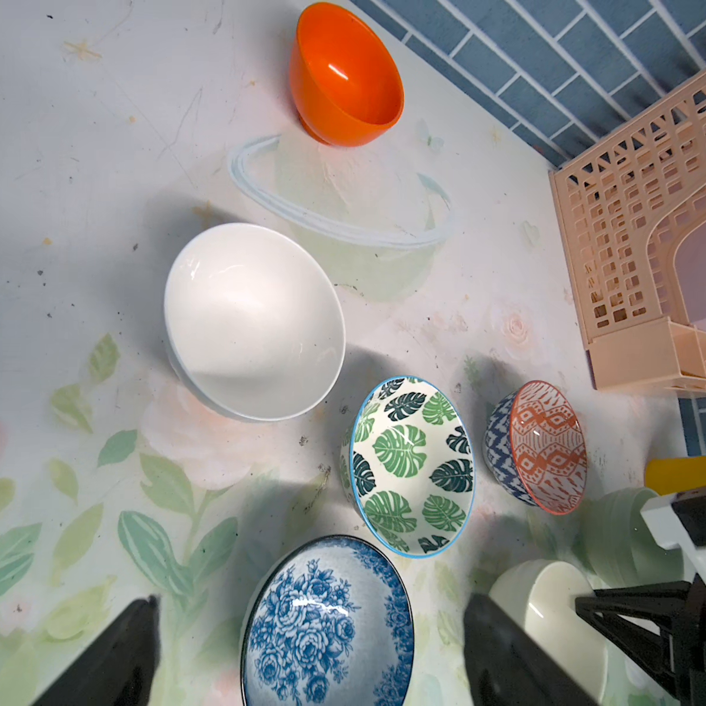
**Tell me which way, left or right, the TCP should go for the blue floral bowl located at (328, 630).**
Right

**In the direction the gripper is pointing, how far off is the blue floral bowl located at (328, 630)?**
4.2 inches

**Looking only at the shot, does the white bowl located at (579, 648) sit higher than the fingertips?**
No

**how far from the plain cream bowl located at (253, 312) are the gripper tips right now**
8.6 inches

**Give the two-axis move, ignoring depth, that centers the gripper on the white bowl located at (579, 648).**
Right by 9.7 inches, down by 11.1 inches

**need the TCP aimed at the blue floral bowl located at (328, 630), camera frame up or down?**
Down

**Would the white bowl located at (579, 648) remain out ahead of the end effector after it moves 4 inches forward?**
Yes

